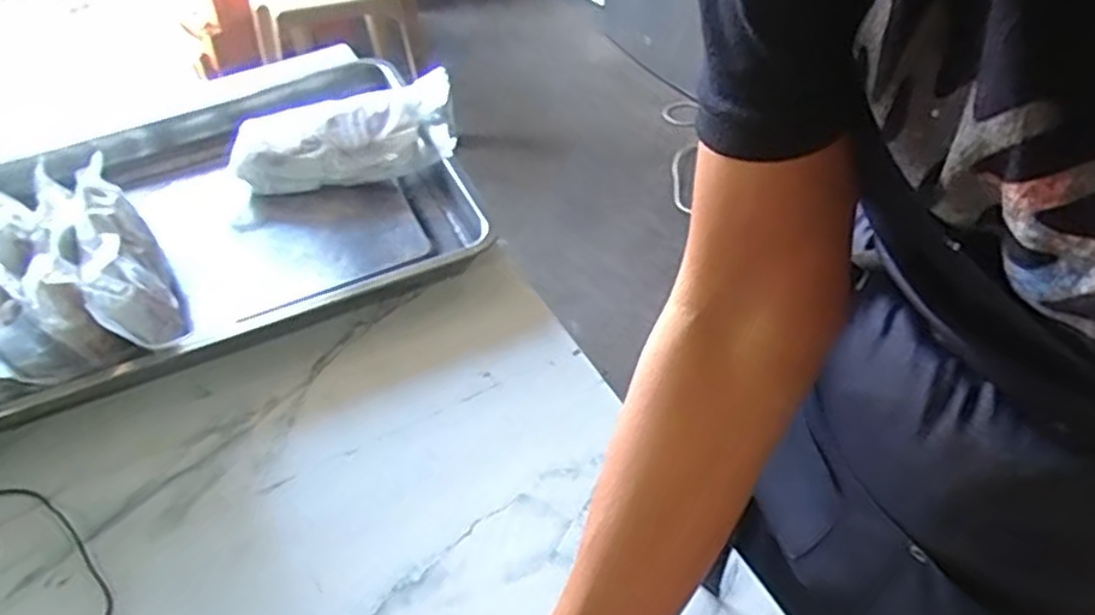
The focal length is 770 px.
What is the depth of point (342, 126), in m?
0.82
